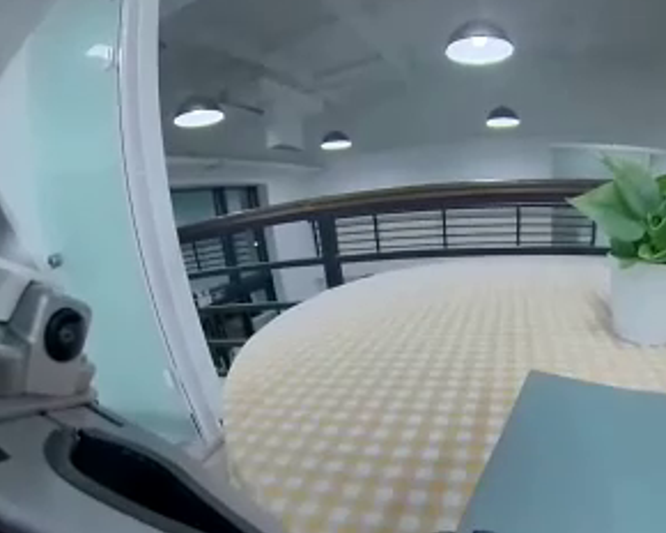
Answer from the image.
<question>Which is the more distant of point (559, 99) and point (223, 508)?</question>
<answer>The more distant is point (559, 99).</answer>
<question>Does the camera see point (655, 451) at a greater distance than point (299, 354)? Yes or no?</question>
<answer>No</answer>
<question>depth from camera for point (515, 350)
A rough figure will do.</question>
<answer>I'd say 32 centimetres.</answer>
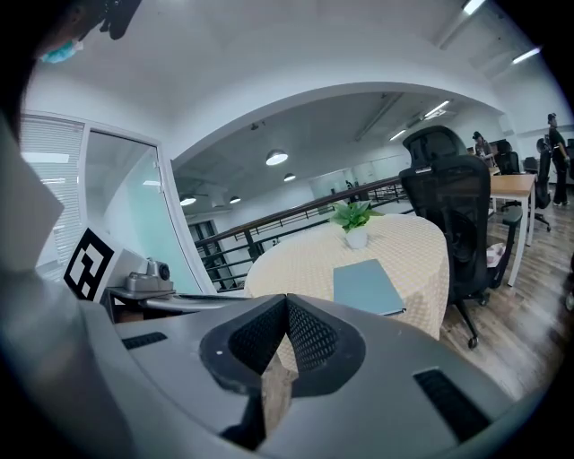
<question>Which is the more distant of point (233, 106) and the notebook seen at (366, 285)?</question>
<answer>The more distant is point (233, 106).</answer>
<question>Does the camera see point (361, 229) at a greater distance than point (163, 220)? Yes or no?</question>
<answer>No</answer>
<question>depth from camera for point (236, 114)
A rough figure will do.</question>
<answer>I'd say 120 centimetres.</answer>
